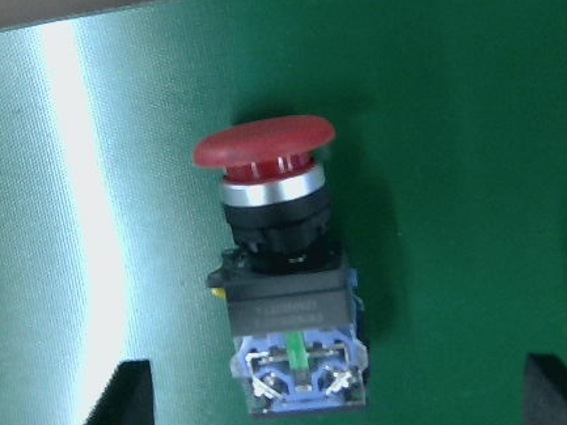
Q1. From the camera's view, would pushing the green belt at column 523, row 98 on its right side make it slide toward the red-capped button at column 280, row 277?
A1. yes

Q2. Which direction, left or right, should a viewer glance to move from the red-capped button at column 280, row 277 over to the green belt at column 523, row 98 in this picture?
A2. right

